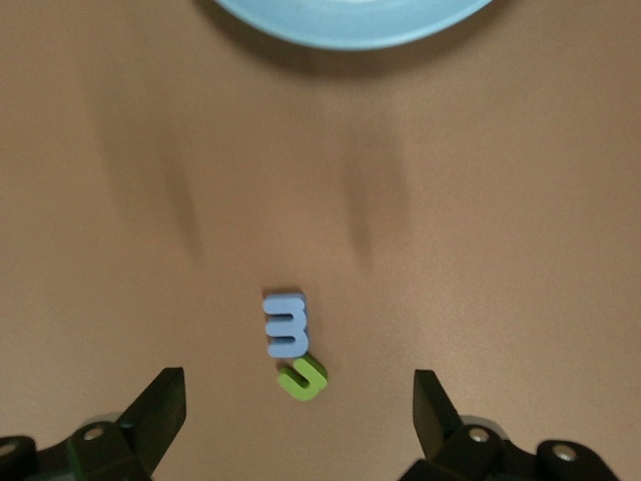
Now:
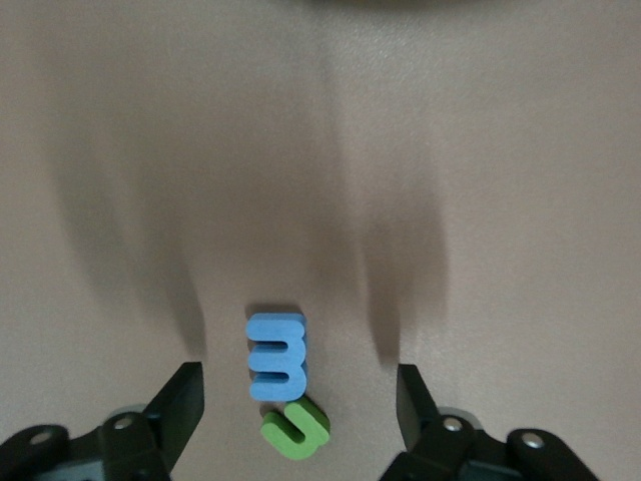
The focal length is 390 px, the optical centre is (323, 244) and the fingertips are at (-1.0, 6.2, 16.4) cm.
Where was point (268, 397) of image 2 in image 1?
[281, 355]
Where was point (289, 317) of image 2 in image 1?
[294, 296]
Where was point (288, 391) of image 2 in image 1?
[295, 350]
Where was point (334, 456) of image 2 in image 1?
[331, 398]
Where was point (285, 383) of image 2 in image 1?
[293, 344]
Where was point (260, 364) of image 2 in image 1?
[275, 331]
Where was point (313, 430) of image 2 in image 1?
[315, 378]
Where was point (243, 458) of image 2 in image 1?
[266, 402]
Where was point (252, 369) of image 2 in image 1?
[269, 335]
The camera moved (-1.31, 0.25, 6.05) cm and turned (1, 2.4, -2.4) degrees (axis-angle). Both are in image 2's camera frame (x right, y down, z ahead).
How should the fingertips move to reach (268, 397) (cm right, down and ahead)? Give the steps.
In image 1: (281, 355)
Lens distortion: small
Without the rotation = (281, 355) rotated by (-1, -2.4, 2.4) degrees = (259, 361)
Disparity in y = 361 - 397 = -36 px
Pixels from centre = 361 - 244 = 117 px
Depth = (focal length · move down - pixels from centre · move ahead) / disparity = (390 · 0.25 - 117 · 6.05) / (-36) = (97.5 - 707.85) / (-36) = -610.35 / (-36) = 17.0 cm
Right of the camera = (x - centre x) · depth / focal length = (268 - 323) · 17.0 / 390 = -2.4 cm
Down from the camera = (y - centre y) · depth / focal length = (397 - 244) · 17.0 / 390 = 6.7 cm
From the fingertips = (right, down, depth) - fingertips = (-2.4, 6.7, 17.0) - (-1.0, 6.2, 16.4) = (-1.4, 0.5, 0.6) cm
Would the fingertips close on that exact spot? yes
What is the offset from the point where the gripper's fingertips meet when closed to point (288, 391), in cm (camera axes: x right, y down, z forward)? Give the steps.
In image 1: (295, 350)
Lens distortion: small
Without the rotation = (295, 350) rotated by (-1, -2.4, 2.4) degrees = (274, 356)
Disparity in y = 356 - 391 = -35 px
Pixels from centre = 356 - 244 = 112 px
Depth = (focal length · move down - pixels from centre · move ahead) / disparity = (390 · 0.25 - 112 · 6.05) / (-35) = (97.5 - 677.6) / (-35) = -580.1 / (-35) = 16.6 cm
Right of the camera = (x - centre x) · depth / focal length = (288 - 323) · 16.6 / 390 = -1.5 cm
Down from the camera = (y - centre y) · depth / focal length = (391 - 244) · 16.6 / 390 = 6.3 cm
From the fingertips = (right, down, depth) - fingertips = (-1.5, 6.3, 16.6) - (-1.0, 6.2, 16.4) = (-0.5, 0.1, 0.2) cm
Would the fingertips close on that exact spot? yes
